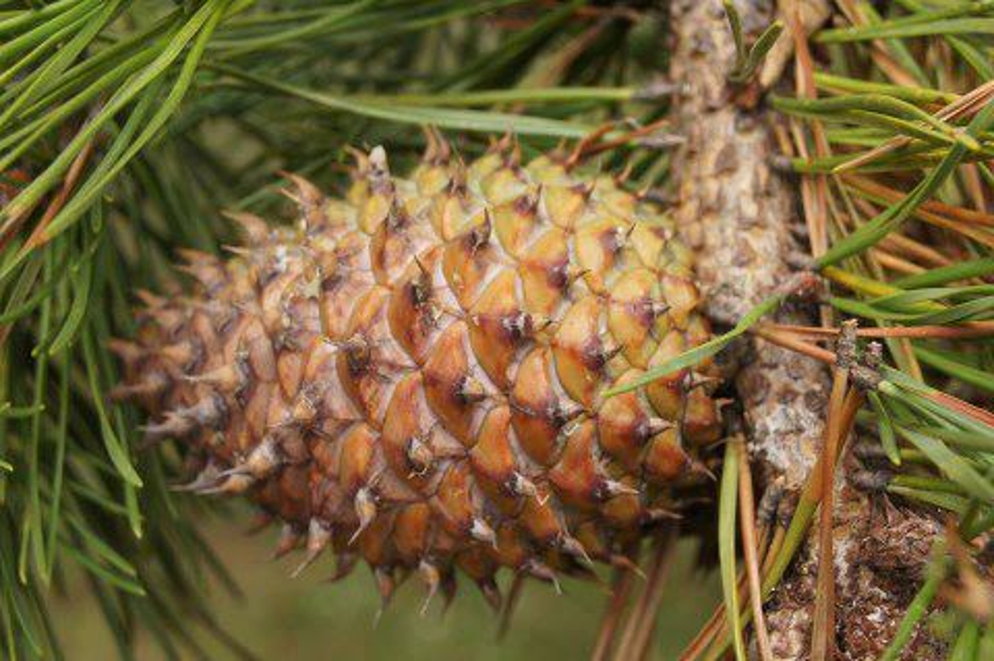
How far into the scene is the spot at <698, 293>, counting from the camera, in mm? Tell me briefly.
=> The camera sees the spot at <698, 293> at a depth of 237mm.
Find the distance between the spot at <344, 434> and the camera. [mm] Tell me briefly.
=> Measured from the camera, the spot at <344, 434> is 233mm away.
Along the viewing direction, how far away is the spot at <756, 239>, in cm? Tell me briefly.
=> From the lens, the spot at <756, 239> is about 24.5cm away.
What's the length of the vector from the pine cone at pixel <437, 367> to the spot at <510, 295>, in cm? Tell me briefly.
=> The distance separating the pine cone at pixel <437, 367> and the spot at <510, 295> is roughly 1.3cm.
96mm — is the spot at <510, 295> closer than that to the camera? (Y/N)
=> N
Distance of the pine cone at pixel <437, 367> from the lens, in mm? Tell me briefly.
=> The pine cone at pixel <437, 367> is at a depth of 227mm.
